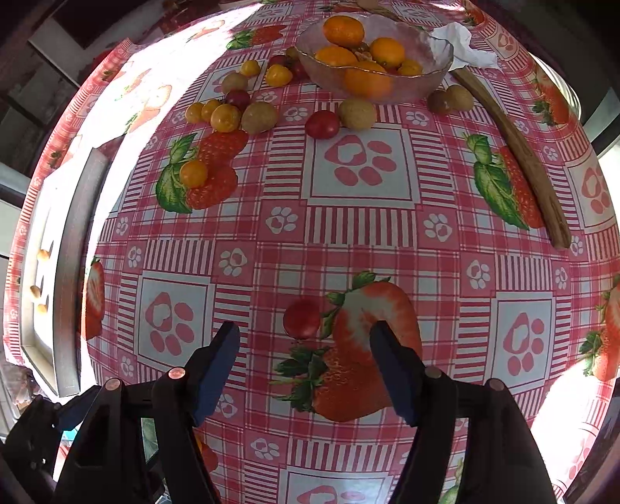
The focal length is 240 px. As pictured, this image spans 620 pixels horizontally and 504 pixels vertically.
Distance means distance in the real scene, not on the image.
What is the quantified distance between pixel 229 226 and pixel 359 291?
92 millimetres

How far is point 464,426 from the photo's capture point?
0.10 meters

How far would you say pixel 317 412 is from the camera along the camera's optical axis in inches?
4.74

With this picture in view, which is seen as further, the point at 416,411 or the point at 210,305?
the point at 210,305

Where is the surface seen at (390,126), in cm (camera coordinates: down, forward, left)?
(-10.3, 14.8, -6.4)

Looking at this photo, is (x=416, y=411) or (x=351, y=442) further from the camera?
(x=351, y=442)

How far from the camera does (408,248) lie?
13.0cm

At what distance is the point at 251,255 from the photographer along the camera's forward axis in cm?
14.4

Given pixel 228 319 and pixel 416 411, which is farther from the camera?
pixel 228 319

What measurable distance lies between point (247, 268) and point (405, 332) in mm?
100

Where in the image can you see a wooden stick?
(530, 163)

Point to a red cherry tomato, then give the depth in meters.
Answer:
(302, 319), 0.122 meters

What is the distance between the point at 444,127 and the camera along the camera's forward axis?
0.464ft

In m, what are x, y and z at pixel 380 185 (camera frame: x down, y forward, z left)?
(-0.050, 0.140, -0.048)

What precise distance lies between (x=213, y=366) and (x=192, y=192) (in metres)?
0.14

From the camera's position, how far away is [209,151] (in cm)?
16.9

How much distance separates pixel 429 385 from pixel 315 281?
85 mm

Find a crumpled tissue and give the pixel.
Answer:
(461, 47)

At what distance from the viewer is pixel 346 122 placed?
140 mm

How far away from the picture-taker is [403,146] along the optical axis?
0.14 metres
